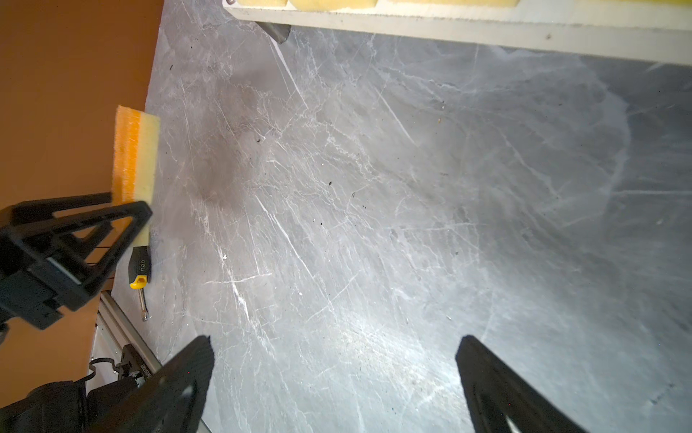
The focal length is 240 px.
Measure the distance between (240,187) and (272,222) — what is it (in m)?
0.077

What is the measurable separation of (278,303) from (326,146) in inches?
6.34

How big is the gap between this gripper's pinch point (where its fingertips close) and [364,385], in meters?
0.134

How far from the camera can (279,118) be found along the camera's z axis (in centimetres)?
28.5

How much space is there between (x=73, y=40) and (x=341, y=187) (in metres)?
0.640

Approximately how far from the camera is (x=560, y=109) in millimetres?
145

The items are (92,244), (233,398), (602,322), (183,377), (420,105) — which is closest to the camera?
(183,377)

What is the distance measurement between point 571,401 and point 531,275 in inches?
2.46

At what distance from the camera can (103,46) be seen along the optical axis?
0.503 m

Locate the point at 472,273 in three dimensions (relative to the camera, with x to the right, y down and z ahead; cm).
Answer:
(9.0, 4.0, 16.2)

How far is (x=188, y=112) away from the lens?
41.9 centimetres

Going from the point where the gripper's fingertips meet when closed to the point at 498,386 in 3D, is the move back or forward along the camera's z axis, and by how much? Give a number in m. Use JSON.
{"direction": "back", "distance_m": 0.024}

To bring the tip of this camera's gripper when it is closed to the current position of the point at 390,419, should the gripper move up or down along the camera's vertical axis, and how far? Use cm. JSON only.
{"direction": "down", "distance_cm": 9.7}

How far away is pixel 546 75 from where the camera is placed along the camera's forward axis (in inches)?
5.92

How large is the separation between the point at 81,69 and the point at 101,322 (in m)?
0.515

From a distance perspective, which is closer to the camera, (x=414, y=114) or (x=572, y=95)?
(x=572, y=95)

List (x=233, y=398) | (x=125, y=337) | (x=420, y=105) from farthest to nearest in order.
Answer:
1. (x=125, y=337)
2. (x=233, y=398)
3. (x=420, y=105)

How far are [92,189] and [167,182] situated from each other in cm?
23.2

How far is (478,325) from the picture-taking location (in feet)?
0.517

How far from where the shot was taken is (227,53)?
0.365m

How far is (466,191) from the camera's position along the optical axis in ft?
0.555

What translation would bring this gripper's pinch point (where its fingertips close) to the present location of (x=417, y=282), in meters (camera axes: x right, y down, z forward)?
(0.061, 0.000, 0.087)

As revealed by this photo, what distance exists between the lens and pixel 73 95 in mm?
480

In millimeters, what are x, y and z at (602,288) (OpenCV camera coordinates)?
(141, 39, 129)

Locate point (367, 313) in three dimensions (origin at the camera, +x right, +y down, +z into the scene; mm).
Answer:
(25, 80, 201)
